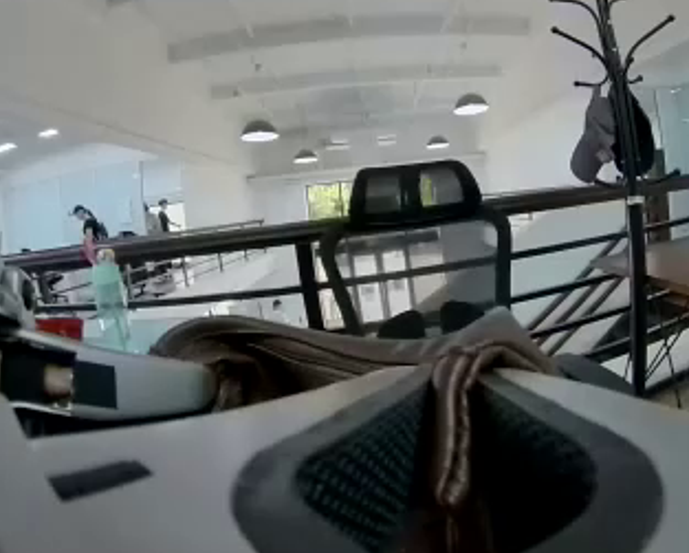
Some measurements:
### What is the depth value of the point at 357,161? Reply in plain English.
Maybe 6.16 meters.

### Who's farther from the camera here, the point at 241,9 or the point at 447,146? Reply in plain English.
the point at 447,146

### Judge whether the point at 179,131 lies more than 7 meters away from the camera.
nope

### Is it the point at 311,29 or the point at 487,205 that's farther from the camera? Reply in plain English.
It's the point at 311,29.

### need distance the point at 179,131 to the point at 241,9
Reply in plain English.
It's about 2.68 meters.

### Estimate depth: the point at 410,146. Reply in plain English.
The depth is 5.93 meters.

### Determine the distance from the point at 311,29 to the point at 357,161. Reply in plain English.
approx 2.69 meters

